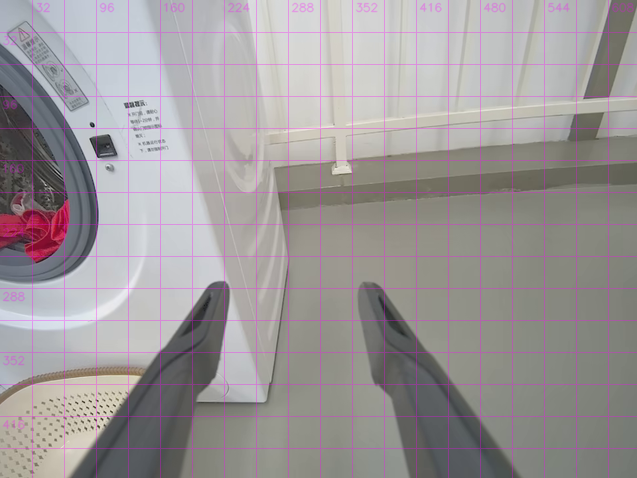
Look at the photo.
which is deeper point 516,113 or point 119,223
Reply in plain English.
Between point 516,113 and point 119,223, the one lying at greater depth is point 516,113.

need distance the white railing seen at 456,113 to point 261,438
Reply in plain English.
Going straight from the white railing seen at 456,113 to point 261,438 covers 1.206 m.

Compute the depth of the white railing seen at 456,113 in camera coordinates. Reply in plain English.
The distance from the camera to the white railing seen at 456,113 comes out to 1.239 m.

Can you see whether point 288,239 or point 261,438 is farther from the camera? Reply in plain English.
Of point 288,239 and point 261,438, the one with the larger depth is point 288,239.

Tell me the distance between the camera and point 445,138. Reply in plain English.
Relative to the camera, point 445,138 sits at a depth of 1.375 m.

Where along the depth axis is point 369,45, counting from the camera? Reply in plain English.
The z-distance from the camera to point 369,45 is 1.148 m.

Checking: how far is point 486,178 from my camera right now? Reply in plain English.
Looking through the camera, point 486,178 is about 1.166 m away.

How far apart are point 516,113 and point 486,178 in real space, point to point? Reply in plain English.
Point 516,113 and point 486,178 sit about 0.274 m from each other.

